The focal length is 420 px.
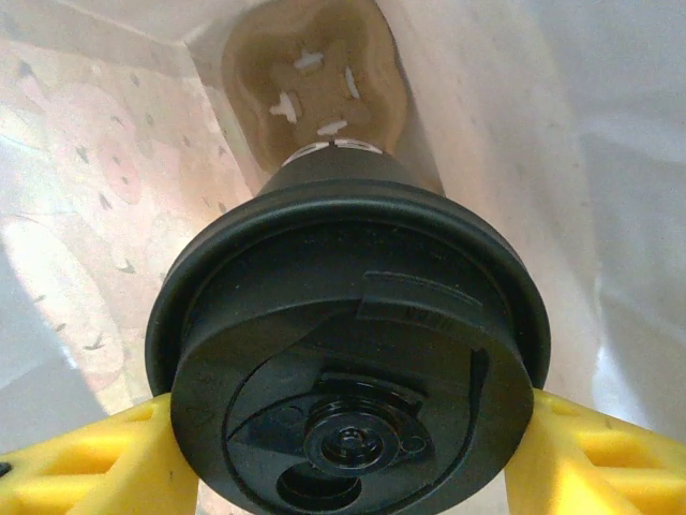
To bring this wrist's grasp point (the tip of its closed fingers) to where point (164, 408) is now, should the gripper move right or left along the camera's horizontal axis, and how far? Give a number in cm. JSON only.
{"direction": "left", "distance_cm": 3.7}

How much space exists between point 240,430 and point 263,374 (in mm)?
14

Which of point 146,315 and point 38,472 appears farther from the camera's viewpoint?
point 146,315

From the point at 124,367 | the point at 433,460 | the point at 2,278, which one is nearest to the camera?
the point at 433,460

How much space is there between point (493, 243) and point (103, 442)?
77mm

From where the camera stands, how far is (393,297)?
6.3cm

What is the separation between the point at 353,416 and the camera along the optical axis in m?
0.07

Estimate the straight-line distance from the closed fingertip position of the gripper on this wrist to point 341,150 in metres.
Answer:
0.07

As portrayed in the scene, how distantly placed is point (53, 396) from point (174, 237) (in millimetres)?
81

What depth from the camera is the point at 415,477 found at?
0.09 metres

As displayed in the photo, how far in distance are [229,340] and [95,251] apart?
0.09 meters

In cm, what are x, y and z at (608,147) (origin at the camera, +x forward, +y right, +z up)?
(8.4, 5.3, 2.2)

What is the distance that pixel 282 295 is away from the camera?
0.06 m

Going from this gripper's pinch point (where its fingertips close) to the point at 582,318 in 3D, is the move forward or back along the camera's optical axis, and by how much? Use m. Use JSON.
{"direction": "forward", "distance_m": 0.023}

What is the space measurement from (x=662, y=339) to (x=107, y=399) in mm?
139

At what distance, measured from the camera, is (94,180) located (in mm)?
142

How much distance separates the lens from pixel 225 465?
79mm

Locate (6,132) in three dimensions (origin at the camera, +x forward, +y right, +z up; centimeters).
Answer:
(11.6, -9.5, 3.5)

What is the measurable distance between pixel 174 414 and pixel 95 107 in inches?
4.98

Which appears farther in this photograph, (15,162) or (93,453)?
(15,162)

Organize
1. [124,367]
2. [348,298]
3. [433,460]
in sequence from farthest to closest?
[124,367] > [433,460] > [348,298]

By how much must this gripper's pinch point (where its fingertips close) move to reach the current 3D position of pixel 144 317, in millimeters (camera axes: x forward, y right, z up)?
(45, -68, 16)

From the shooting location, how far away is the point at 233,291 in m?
0.07

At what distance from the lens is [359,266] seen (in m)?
0.07

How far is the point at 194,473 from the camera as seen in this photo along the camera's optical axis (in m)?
0.09

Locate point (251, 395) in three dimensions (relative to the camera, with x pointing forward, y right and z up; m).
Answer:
(0.071, -0.016, -0.023)
